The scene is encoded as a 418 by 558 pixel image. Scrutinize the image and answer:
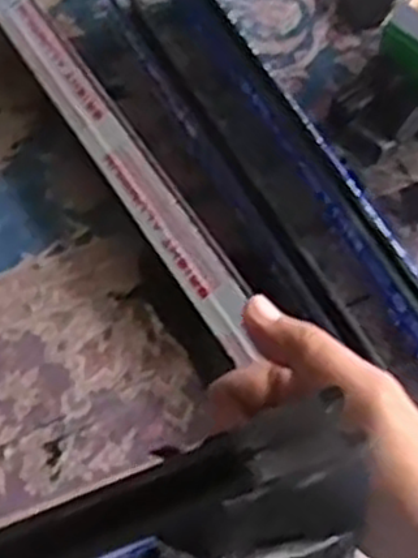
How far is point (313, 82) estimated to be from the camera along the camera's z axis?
2.858 feet

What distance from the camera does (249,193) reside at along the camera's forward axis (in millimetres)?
763

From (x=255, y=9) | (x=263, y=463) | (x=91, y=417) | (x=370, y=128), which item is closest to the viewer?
(x=263, y=463)

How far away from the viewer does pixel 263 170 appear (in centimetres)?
81.6

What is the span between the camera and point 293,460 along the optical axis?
0.325 m

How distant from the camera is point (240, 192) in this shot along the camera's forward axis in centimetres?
76.9

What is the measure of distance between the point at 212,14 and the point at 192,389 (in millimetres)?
362

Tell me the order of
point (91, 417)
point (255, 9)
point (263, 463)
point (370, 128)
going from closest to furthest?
point (263, 463) < point (91, 417) < point (370, 128) < point (255, 9)

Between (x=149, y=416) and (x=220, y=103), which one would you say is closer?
(x=149, y=416)

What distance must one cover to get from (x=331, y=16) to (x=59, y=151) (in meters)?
0.312

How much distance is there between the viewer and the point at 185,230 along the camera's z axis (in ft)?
2.496

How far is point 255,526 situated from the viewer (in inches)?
14.42

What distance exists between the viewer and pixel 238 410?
0.402m

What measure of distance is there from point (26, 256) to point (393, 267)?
0.318m

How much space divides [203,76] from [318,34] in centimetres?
13.9

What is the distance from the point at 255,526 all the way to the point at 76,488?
0.368 meters

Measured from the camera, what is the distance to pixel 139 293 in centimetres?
77.1

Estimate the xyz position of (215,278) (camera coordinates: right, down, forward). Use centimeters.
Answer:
(0.5, -0.1, 74.1)

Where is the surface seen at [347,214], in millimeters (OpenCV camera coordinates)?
(115, -54, 748)

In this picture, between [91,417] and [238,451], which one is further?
[91,417]

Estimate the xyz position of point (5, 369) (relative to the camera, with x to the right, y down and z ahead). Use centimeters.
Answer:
(-17.0, 7.5, 74.8)

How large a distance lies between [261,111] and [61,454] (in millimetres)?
346

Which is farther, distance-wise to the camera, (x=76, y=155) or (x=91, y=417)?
(x=76, y=155)
